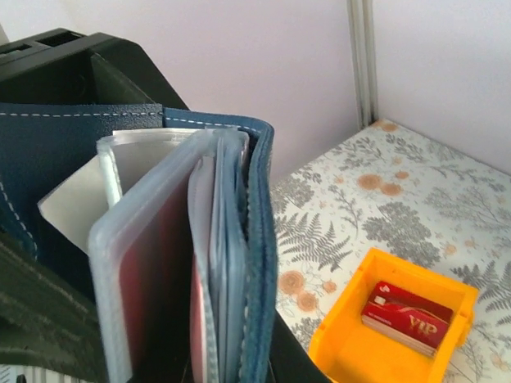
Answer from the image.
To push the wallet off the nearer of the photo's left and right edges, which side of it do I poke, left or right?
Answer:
right
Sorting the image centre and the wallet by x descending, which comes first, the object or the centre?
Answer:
the centre
